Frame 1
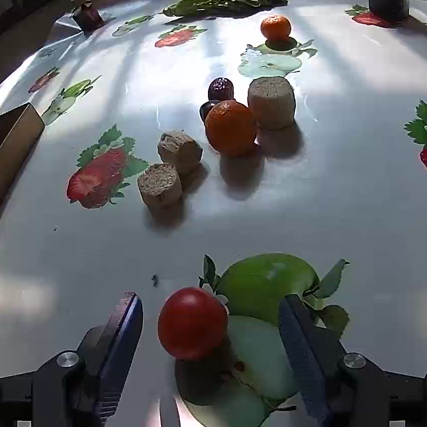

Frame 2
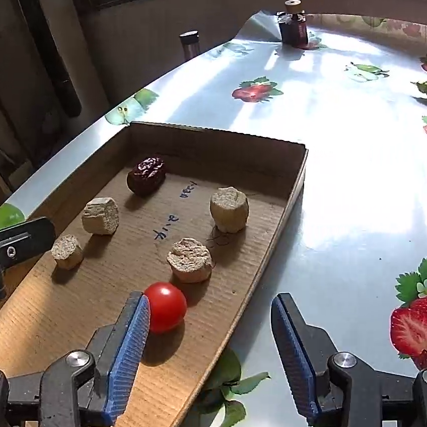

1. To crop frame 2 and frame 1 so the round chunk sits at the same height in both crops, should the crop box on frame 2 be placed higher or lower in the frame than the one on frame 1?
lower
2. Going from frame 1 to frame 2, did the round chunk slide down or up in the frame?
down
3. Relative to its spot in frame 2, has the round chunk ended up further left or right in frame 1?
right
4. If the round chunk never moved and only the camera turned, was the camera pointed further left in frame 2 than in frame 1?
no
